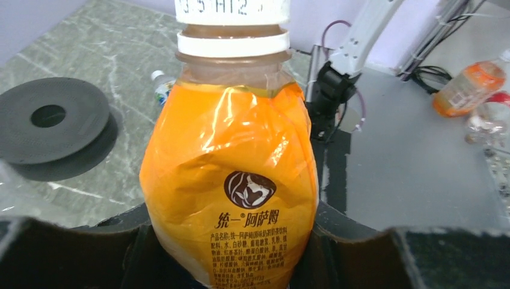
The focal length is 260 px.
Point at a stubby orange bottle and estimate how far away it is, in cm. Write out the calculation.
Pixel: (480, 79)
Endpoints: (464, 69), (487, 98)
Size in pixels = √((487 − 464)² + (98 − 69)²) = 37 px
Real size ≈ 9.7 cm
Distance from the camera = focal length × real size / size in pixels = 260 × 9.7 / 37 = 68.2 cm
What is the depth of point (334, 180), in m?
0.56
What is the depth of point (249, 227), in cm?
6.6
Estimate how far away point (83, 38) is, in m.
0.69
